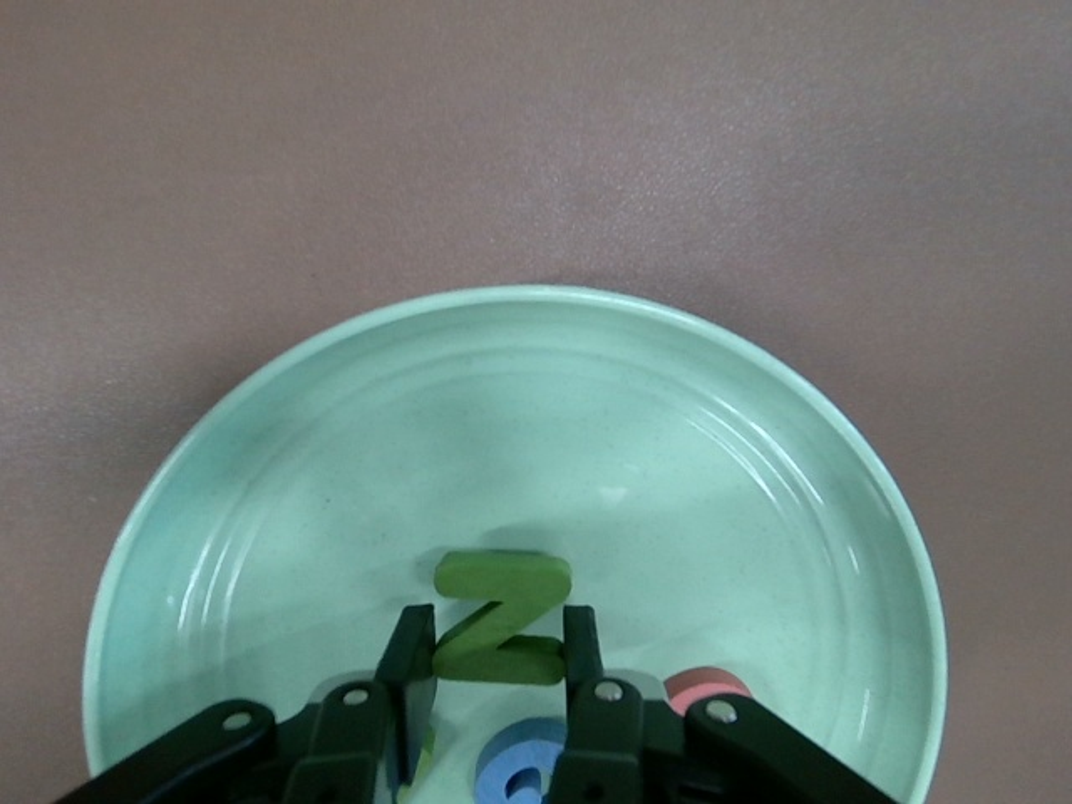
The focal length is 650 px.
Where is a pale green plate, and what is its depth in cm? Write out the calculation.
Location: (505, 304)
Endpoints: (127, 520), (925, 552)
Apparent span = √((925 − 127)² + (552 − 520)²) = 799 px
Physical span ≈ 17.2 cm
Distance from the camera = focal length × physical span / apparent span = 650 × 17.2 / 799 = 14.0 cm
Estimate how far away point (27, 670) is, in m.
0.167
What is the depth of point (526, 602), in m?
0.149
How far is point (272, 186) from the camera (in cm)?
15.3
